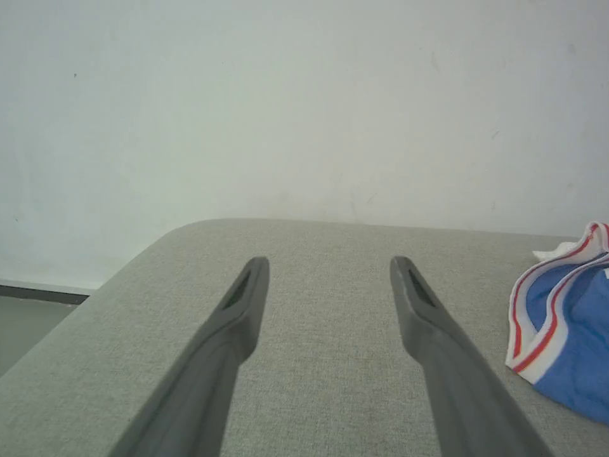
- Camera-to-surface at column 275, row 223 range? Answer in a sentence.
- I'd say 19.6 inches.
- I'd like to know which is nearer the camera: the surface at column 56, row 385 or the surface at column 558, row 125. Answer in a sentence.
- It's the surface at column 56, row 385.
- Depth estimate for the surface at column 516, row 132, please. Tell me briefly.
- Approximately 19.2 inches.
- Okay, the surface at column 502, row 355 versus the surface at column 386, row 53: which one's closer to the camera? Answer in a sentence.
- The surface at column 502, row 355 is in front.
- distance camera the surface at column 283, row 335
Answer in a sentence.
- The camera is 10.7 inches from the surface at column 283, row 335.
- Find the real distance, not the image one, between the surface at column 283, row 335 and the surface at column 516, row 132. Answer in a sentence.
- They're about 20.0 inches apart.
